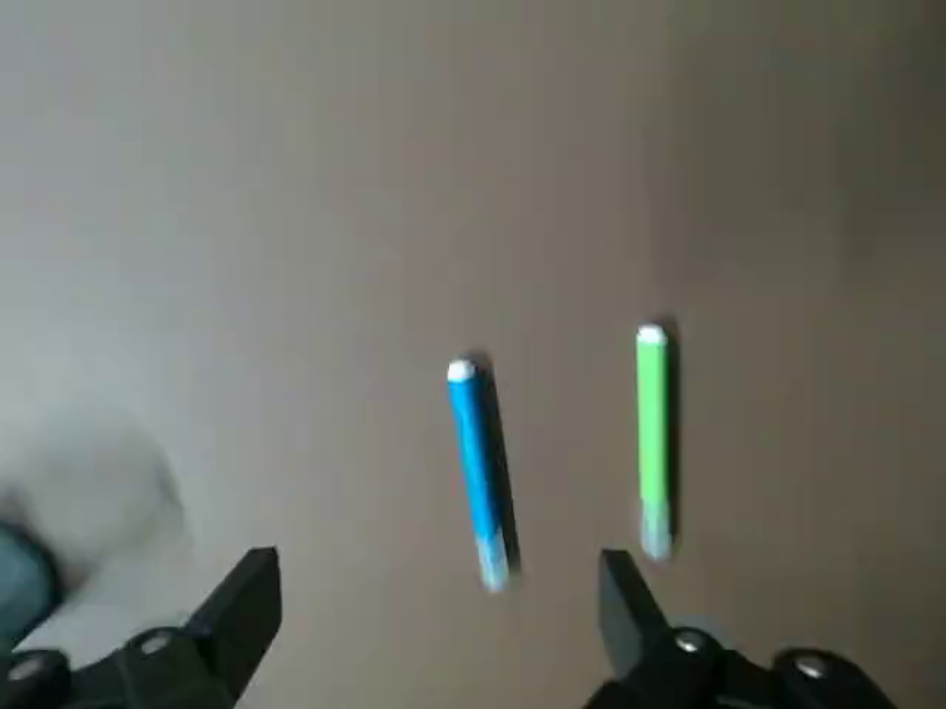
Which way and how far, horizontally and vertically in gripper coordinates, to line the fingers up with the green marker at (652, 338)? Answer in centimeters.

To center the green marker at (652, 338) on the tool axis, the gripper moves 9.8 cm right and 4.8 cm up.

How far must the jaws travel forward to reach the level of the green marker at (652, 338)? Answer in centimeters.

The approach-axis offset between the TCP and the green marker at (652, 338) is 14.1 cm.

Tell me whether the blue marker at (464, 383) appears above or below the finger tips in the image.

In the image, the blue marker at (464, 383) is above the finger tips.

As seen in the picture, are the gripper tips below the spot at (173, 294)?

Yes.

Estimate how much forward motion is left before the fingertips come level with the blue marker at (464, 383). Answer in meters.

Ignoring sideways offset, the blue marker at (464, 383) is ahead of the fingertips along the gripper's pointing direction by 0.138 m.

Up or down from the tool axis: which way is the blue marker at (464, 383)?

To aim directly at the blue marker at (464, 383), the end effector must shift, in its own frame, up.

